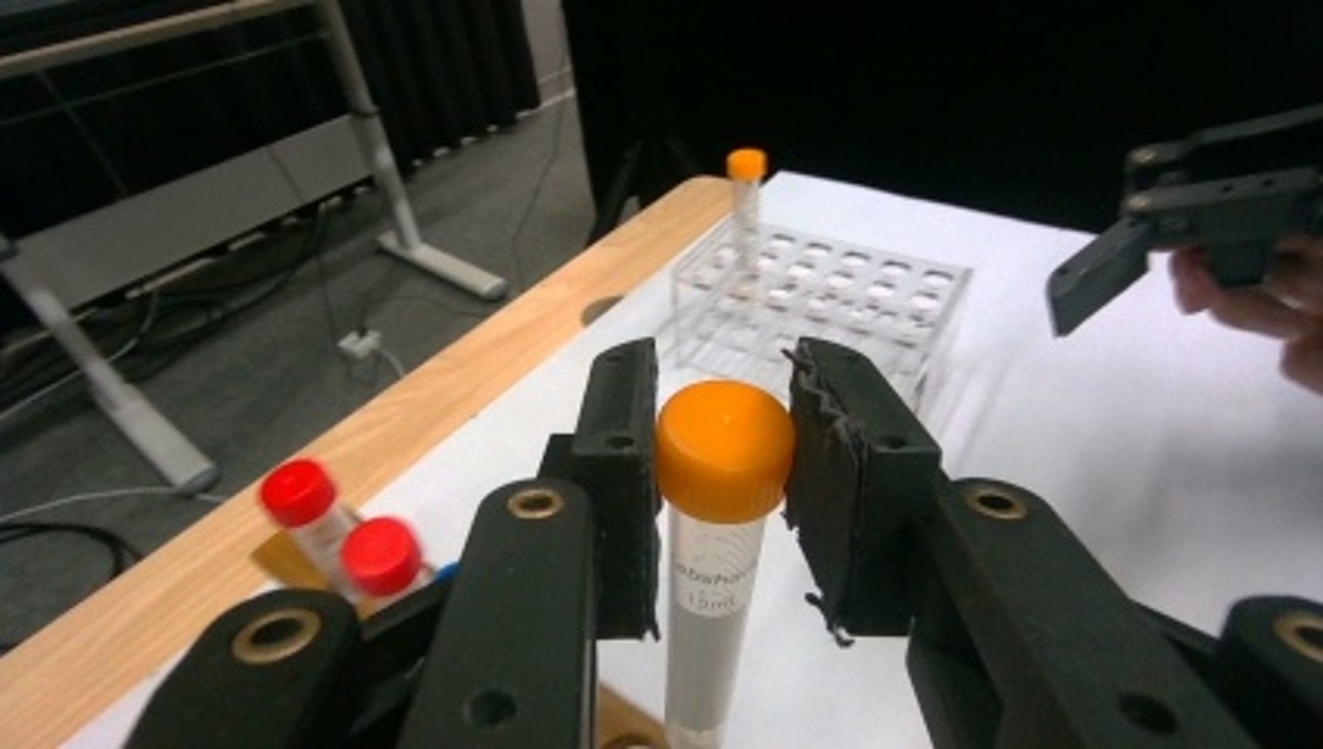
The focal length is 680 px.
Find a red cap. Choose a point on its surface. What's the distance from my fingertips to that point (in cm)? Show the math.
Where the fingertips would meet: at (719, 420), depth ≈ 11.4 cm
Red cap: at (379, 553), depth ≈ 18.8 cm
Forward = object depth − fingertip depth = 18.8 − 11.4 = 7.4 cm
Right of the fingertips ≈ -8.8 cm
Down from the fingertips ≈ 4.2 cm
Total distance = √(forward² + right² + down²) = √(7.4² + (-8.8)² + 4.2²) = 12.2 cm
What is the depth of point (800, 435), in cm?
9.2
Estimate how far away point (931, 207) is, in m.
0.581
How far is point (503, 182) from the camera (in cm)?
220.8
